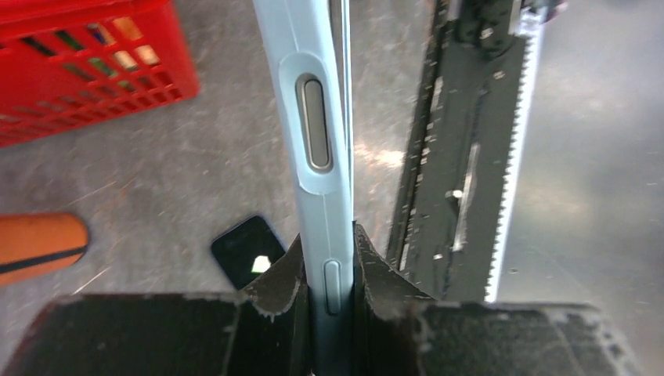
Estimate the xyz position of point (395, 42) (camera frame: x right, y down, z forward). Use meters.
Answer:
(0.071, -0.179, 0.413)

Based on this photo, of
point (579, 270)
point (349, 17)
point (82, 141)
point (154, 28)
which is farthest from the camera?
point (579, 270)

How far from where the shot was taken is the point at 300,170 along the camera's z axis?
6.7 cm

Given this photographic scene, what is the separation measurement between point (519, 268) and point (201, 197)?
1.289 feet

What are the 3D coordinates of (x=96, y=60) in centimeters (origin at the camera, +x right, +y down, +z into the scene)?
(-16.1, -8.6, 22.4)

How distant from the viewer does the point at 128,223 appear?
1.164 ft

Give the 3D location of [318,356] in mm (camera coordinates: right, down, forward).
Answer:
(-5, 45, 90)

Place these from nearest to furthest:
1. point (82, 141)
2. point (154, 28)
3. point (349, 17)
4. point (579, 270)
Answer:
point (154, 28), point (82, 141), point (349, 17), point (579, 270)

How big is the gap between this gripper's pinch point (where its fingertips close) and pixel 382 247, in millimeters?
262

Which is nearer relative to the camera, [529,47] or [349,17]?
[349,17]

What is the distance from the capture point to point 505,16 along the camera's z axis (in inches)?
16.82

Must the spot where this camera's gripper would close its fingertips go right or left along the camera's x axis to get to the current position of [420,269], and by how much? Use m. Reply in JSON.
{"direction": "right", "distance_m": 0.101}

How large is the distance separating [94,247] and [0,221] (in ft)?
0.35

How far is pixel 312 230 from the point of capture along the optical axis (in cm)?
7.4

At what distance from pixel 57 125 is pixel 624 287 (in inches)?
27.09

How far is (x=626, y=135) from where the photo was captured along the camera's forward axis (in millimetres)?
459

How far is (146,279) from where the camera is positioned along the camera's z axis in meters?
0.35

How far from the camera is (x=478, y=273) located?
41.5 cm

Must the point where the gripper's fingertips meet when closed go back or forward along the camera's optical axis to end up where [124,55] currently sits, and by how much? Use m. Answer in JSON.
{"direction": "forward", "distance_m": 0.073}

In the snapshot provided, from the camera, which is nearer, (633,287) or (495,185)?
(495,185)

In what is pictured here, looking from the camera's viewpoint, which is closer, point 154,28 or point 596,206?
point 154,28

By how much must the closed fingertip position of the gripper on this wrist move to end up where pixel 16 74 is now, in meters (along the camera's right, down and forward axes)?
(-0.191, -0.088, 0.052)

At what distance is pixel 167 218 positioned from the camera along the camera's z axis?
361mm

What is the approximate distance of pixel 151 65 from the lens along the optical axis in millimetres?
249

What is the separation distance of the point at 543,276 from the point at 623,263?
4.85 inches

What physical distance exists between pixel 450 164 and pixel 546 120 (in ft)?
0.49

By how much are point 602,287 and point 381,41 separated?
0.43 meters
